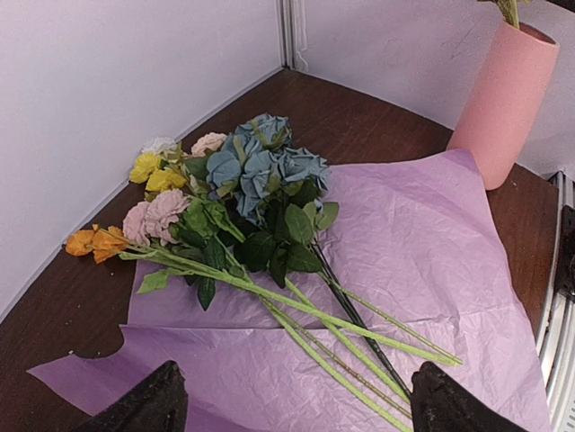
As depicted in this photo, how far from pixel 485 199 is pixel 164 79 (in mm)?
593

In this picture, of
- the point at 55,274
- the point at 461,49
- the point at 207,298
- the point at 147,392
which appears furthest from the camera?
the point at 461,49

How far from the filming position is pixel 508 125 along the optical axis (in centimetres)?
34.1

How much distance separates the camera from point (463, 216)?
40.9 centimetres

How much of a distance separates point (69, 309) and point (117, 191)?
235 mm

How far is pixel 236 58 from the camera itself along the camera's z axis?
598mm

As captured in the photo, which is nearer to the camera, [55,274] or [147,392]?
[147,392]

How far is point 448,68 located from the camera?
0.515m

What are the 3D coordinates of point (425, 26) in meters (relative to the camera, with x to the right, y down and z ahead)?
(0.260, -0.396, 0.479)

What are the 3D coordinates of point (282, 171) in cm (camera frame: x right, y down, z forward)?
(-1.7, -6.8, 38.0)

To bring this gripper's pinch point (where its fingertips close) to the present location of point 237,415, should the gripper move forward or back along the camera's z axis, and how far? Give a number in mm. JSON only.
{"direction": "forward", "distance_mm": 192}

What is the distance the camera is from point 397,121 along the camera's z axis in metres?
0.567

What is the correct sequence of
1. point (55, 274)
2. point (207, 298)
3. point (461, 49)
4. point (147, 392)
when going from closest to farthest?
point (147, 392) < point (207, 298) < point (55, 274) < point (461, 49)

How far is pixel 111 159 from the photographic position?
470mm

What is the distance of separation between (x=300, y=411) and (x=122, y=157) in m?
0.504

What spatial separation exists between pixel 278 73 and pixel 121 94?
0.406 meters

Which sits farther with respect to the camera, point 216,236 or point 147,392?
point 216,236

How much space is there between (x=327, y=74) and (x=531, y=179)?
548 millimetres

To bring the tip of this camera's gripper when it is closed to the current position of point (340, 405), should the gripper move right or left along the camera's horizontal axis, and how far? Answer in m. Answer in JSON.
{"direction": "right", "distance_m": 0.047}

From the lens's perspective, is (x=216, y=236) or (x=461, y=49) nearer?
(x=216, y=236)

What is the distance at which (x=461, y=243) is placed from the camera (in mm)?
383

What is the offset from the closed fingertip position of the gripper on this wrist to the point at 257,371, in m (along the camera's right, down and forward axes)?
(-0.045, 0.113, 0.222)

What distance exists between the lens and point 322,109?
595 millimetres

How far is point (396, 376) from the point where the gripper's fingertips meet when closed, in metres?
0.257

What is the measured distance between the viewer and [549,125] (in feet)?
1.421

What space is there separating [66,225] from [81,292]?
14.5 cm

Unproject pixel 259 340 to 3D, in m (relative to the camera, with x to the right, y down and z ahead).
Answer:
(-0.043, 0.135, 0.334)
